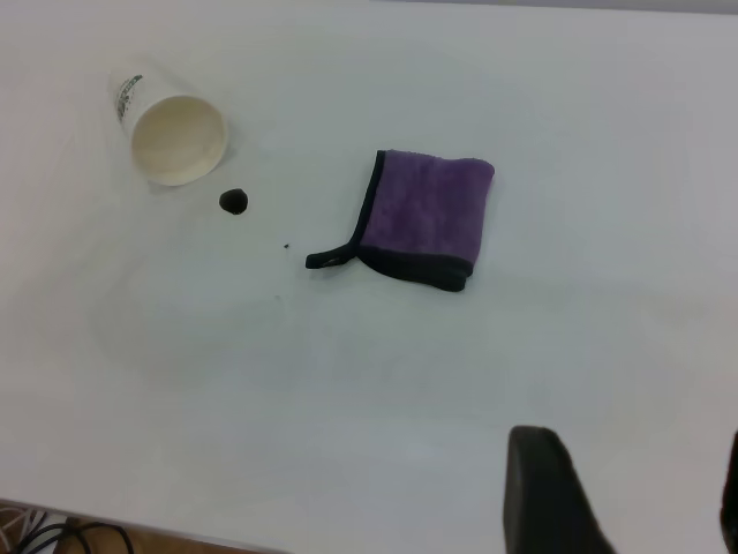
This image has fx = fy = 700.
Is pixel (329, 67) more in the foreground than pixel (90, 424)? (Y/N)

N

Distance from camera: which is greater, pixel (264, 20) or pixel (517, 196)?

Pixel (264, 20) is deeper.

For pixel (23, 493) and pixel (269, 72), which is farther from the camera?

Pixel (269, 72) is the more distant one.

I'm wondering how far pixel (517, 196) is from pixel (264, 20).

Approximately 36.4 centimeters.

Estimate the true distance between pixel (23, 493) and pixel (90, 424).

Just about 6.3 centimeters.

